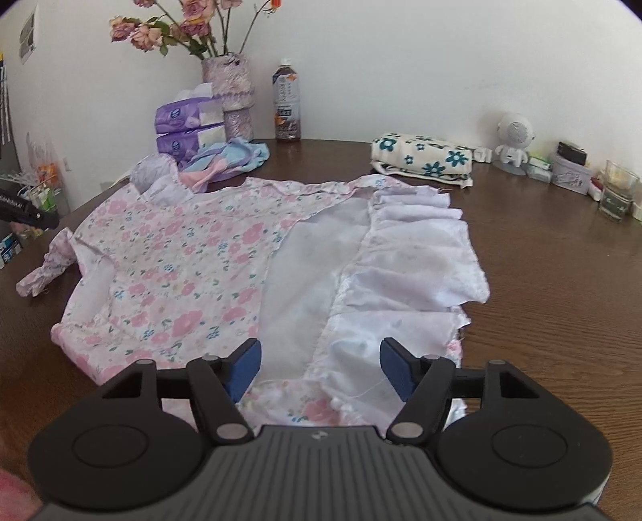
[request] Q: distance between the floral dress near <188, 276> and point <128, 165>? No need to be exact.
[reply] around 1084 millimeters
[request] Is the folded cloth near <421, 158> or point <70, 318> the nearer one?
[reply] point <70, 318>
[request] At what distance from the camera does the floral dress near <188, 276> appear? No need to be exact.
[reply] around 256 millimeters
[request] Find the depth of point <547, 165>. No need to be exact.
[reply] around 485 millimeters
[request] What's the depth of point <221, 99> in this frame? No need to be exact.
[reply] around 584 millimeters
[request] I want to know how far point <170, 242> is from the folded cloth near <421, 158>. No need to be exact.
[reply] around 381 millimeters
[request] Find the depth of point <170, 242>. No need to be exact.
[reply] around 304 millimeters
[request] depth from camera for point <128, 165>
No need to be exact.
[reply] around 988 millimeters
